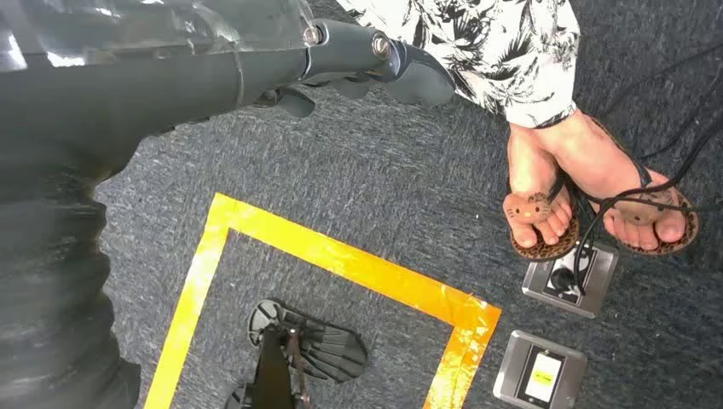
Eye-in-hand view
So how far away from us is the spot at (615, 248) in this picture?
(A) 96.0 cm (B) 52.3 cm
(B) 52.3 cm
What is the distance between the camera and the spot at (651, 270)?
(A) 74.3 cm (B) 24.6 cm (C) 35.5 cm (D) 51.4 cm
(D) 51.4 cm
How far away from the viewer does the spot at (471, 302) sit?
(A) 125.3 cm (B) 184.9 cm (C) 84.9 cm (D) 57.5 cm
(D) 57.5 cm
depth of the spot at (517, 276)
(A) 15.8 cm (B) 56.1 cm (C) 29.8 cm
(B) 56.1 cm
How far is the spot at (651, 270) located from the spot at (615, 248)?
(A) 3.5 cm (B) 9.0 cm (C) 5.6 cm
(C) 5.6 cm
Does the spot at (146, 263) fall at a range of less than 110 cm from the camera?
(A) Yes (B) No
(A) Yes
